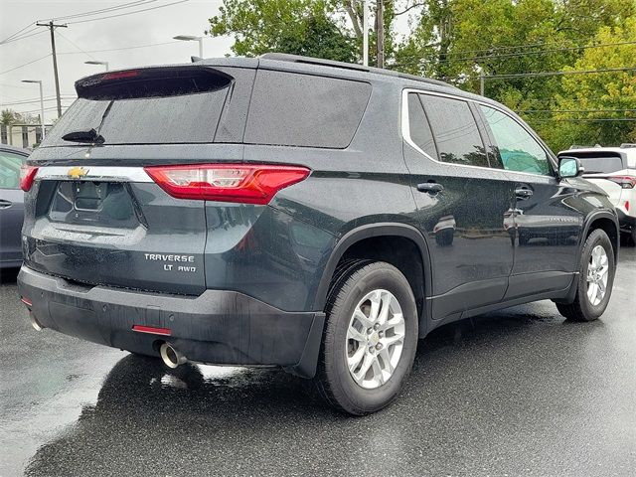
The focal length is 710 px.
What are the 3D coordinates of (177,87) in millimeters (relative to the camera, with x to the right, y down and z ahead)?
(-686, -734, 3441)

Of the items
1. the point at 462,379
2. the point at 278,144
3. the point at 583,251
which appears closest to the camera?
the point at 278,144

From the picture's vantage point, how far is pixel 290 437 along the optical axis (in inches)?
136

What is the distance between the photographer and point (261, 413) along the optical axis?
12.3 ft

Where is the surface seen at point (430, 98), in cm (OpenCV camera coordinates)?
(70, -86, 437)

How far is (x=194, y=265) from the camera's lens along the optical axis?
3141 mm

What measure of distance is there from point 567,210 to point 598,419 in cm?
214

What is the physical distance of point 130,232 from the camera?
3.33 metres

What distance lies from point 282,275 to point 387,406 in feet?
3.72

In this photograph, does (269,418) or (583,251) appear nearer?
(269,418)

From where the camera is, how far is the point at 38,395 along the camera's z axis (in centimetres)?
404

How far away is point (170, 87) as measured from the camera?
3465mm

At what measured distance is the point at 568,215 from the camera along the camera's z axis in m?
5.47

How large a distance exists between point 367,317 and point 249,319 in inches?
31.7

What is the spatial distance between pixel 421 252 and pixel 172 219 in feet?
4.89

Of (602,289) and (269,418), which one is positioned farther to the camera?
(602,289)

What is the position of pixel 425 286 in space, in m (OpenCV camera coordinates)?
(0.62, 0.28, 4.07)

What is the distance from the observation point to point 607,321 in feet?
20.0

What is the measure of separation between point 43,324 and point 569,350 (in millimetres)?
3587

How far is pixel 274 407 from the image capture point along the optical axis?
3850 millimetres

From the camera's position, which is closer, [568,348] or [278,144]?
[278,144]

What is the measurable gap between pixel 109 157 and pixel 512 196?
2.72 metres

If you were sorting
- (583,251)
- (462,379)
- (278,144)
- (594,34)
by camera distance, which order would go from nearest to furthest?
(278,144) < (462,379) < (583,251) < (594,34)
